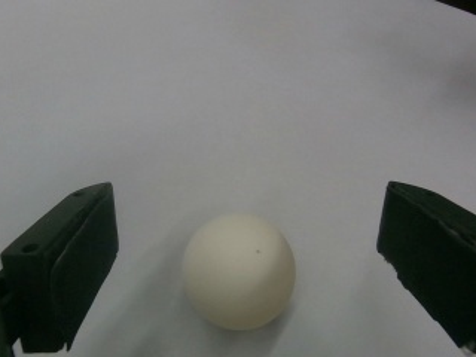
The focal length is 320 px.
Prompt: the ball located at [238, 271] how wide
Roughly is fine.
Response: roughly 38mm

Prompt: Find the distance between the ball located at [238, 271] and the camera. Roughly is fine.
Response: roughly 100mm

